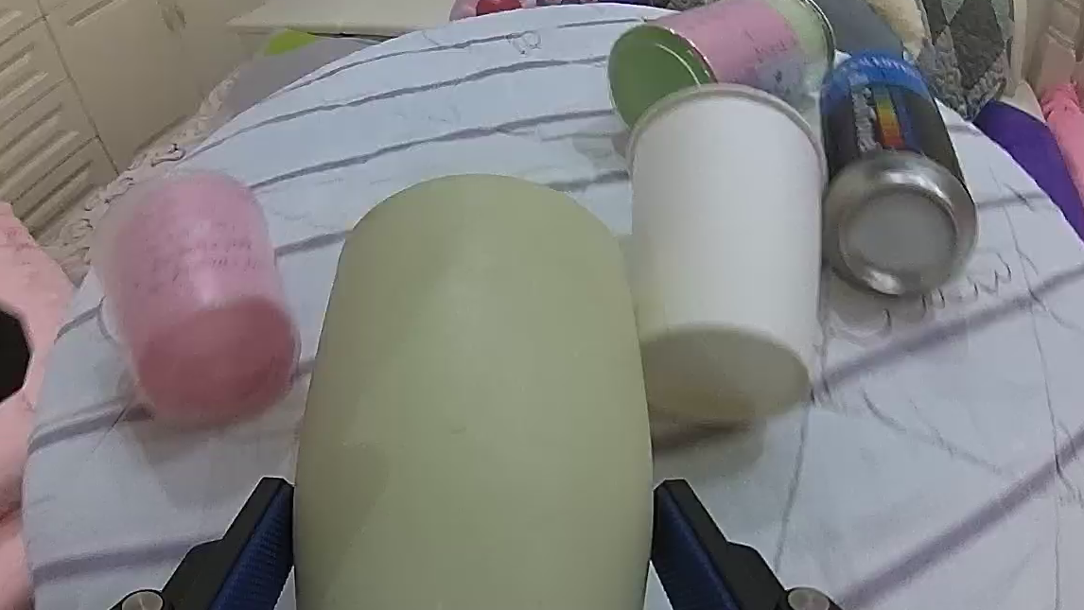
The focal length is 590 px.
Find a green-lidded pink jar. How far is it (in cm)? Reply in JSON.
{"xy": [719, 56], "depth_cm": 20.7}
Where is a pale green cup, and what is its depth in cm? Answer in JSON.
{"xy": [473, 448], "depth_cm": 9.1}
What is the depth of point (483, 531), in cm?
8.4
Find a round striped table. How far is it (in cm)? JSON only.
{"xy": [955, 496], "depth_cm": 12.7}
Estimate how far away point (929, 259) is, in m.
0.158
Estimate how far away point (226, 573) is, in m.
0.082
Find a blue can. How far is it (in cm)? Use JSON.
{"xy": [894, 165], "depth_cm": 14.9}
